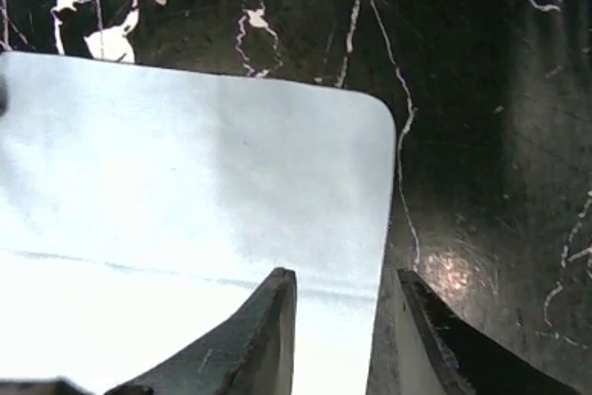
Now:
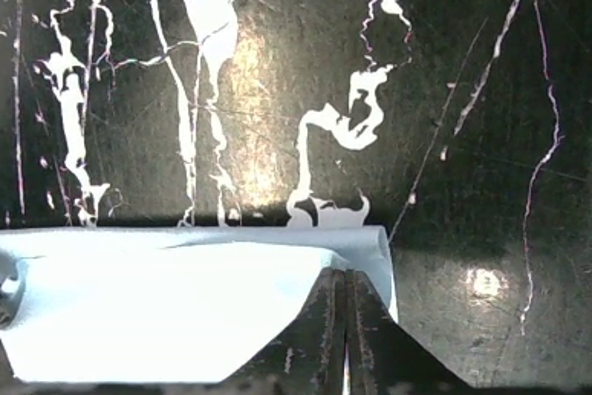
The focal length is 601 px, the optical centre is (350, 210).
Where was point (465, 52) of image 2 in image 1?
[324, 51]
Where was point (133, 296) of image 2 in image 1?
[77, 306]
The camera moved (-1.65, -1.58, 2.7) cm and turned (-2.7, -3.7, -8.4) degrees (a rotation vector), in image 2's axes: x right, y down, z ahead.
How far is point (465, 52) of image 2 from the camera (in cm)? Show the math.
Same point in image 1: (324, 51)
Lens distortion: small
With the camera's turn undone = (324, 51) rotated by (2.7, 3.7, 8.4) degrees = (389, 21)
Shift in x = 389 − 465 = -76 px
Pixels from centre = 389 − 350 = 39 px
Depth = (focal length × move right − pixels from centre × move ahead) / shift = (601 × (-1.65) − 39 × 2.7) / (-76) = (-991.65 − 105.3) / (-76) = -1096.95 / (-76) = 14.4 cm
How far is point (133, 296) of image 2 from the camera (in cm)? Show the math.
Same point in image 1: (77, 306)
Lens distortion: small
With the camera's turn undone = (77, 306) rotated by (2.7, 3.7, 8.4) degrees = (115, 238)
Shift in y = 238 − 296 = -58 px
Pixels from centre = 238 − 210 = 28 px
Depth = (focal length × move down − pixels from centre × move ahead) / shift = (601 × (-1.58) − 28 × 2.7) / (-58) = (-949.58 − 75.6) / (-58) = -1025.18 / (-58) = 17.7 cm
